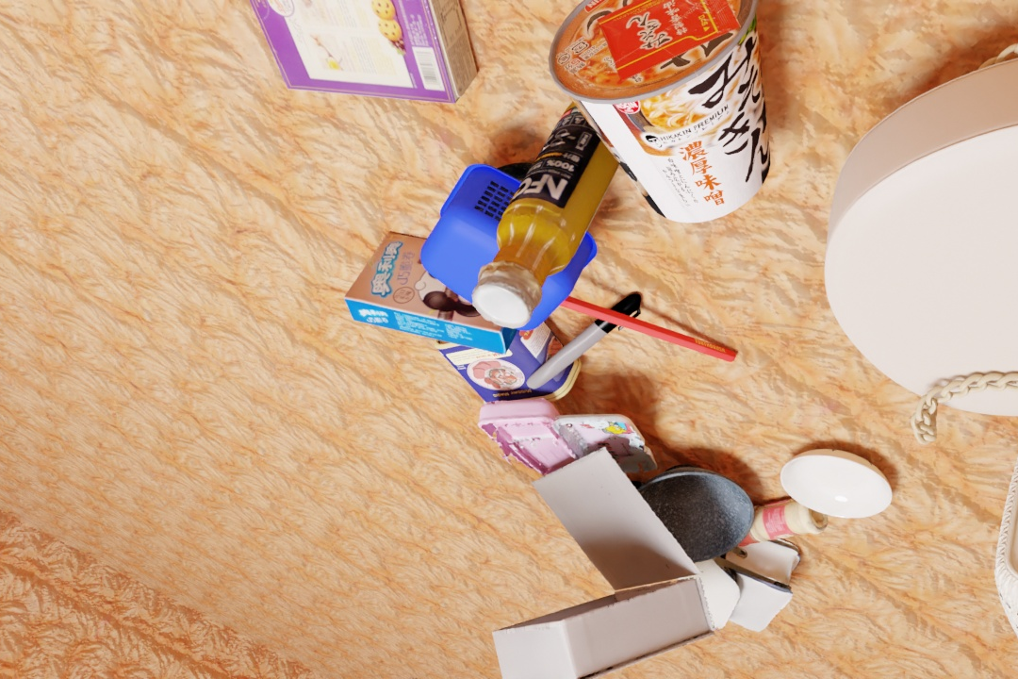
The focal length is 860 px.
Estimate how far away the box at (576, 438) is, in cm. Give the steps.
Edge pixels: (490, 437), (642, 435)
Physical size ~ 15.5 cm
Size in the image = sqrt((642 - 490)**2 + (437 - 435)**2) = 152 px
Distance from the camera = focal length * physical size / size in the image = 860 * 15.5 / 152 = 87.7 cm
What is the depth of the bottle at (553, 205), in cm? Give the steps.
Edge pixels: (596, 132), (486, 320)
Physical size ~ 14.4 cm
Size in the image = sqrt((596 - 486)**2 + (320 - 132)**2) = 218 px
Distance from the camera = focal length * physical size / size in the image = 860 * 14.4 / 218 = 56.8 cm
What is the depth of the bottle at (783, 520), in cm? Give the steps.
Edge pixels: (742, 539), (827, 524)
Physical size ~ 9.2 cm
Size in the image = sqrt((827 - 742)**2 + (539 - 524)**2) = 86 px
Distance from the camera = focal length * physical size / size in the image = 860 * 9.2 / 86 = 92.0 cm
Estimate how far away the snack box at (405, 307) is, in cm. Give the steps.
Edge pixels: (346, 292), (516, 332)
Physical size ~ 15.5 cm
Size in the image = sqrt((516 - 346)**2 + (332 - 292)**2) = 175 px
Distance from the camera = focal length * physical size / size in the image = 860 * 15.5 / 175 = 76.2 cm
